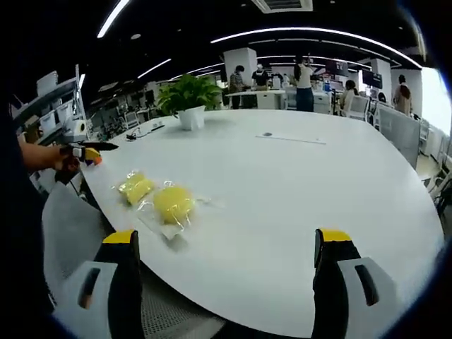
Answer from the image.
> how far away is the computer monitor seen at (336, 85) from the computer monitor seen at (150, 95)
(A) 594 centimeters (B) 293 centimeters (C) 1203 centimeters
(A)
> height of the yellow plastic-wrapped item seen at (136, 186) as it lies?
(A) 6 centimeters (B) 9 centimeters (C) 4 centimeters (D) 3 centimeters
(C)
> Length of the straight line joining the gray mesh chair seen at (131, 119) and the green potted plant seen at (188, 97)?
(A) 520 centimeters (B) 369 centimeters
(A)
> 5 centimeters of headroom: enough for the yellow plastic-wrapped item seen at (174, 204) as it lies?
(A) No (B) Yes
(B)
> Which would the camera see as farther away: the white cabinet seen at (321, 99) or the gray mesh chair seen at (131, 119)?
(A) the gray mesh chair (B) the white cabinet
(A)
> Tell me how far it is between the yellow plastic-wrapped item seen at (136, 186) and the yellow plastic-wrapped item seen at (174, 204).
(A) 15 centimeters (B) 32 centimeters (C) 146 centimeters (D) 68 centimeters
(A)
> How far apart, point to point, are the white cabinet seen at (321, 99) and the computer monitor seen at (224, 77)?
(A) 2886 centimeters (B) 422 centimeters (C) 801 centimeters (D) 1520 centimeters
(B)
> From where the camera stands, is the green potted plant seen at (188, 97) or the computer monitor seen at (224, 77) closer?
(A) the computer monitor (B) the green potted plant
(B)
